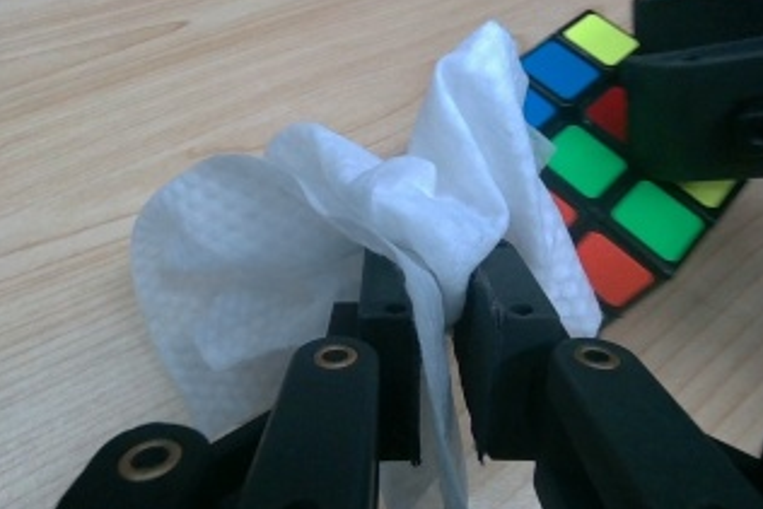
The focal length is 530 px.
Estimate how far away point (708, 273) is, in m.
0.168
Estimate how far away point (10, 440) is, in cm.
11.6
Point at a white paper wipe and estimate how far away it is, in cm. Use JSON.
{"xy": [257, 227], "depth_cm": 9.5}
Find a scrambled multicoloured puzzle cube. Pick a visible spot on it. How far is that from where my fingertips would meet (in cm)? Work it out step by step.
Where the fingertips would meet: at (430, 293), depth ≈ 11.4 cm
Scrambled multicoloured puzzle cube: at (641, 218), depth ≈ 10.7 cm
Ahead = object depth − fingertip depth = 10.7 − 11.4 = -0.7 cm
Right of the fingertips ≈ 4.2 cm
Down from the fingertips ≈ -1.6 cm
Straight-line distance = √(ahead² + right² + down²) = √((-0.7)² + 4.2² + (-1.6)²) = 4.5 cm
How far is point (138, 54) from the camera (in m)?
0.179
